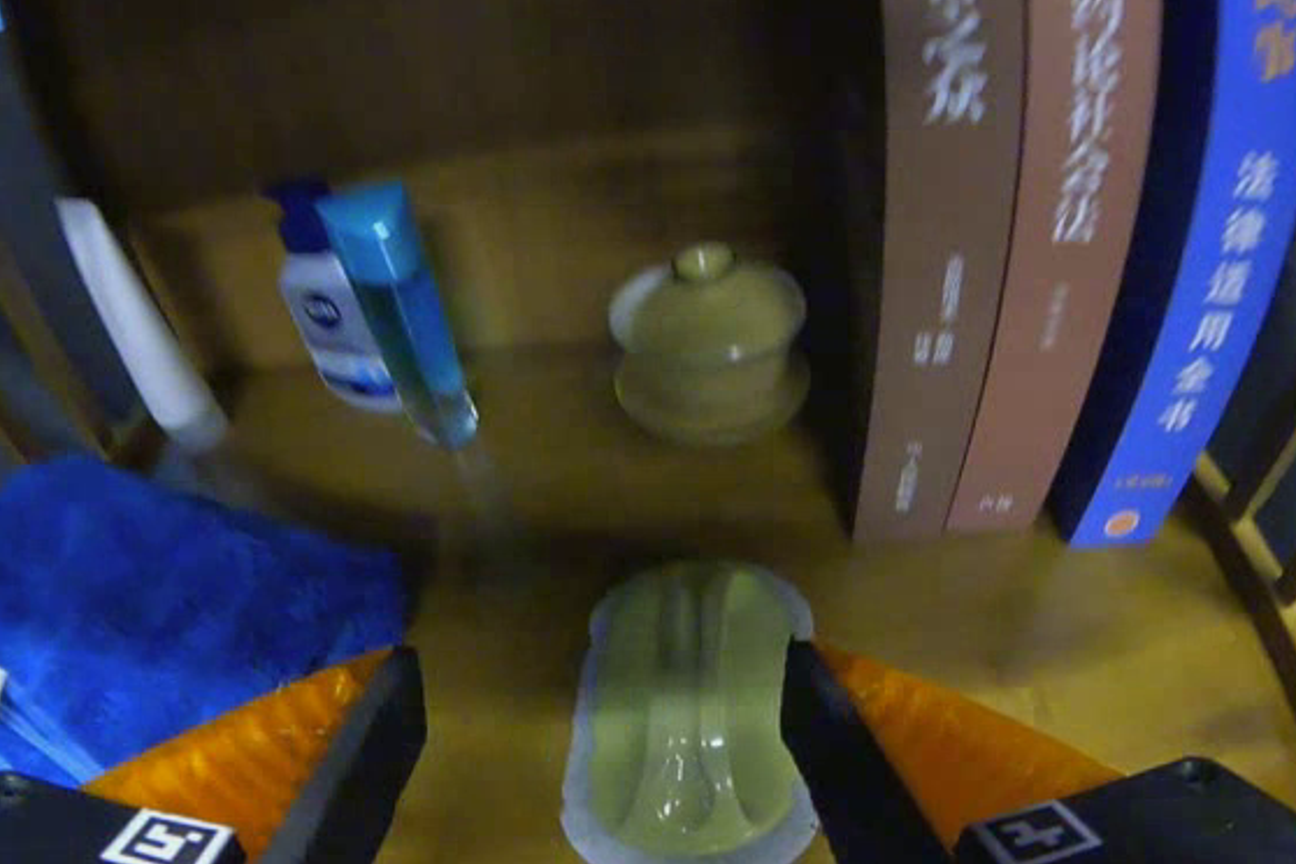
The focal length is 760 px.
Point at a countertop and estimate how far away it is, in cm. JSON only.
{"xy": [1099, 660], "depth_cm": 20.3}
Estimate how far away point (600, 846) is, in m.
0.17
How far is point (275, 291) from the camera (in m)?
0.40
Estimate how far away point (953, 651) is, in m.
0.22
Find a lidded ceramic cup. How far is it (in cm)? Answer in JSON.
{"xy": [709, 347], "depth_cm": 29.3}
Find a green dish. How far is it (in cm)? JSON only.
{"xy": [686, 725], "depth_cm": 16.6}
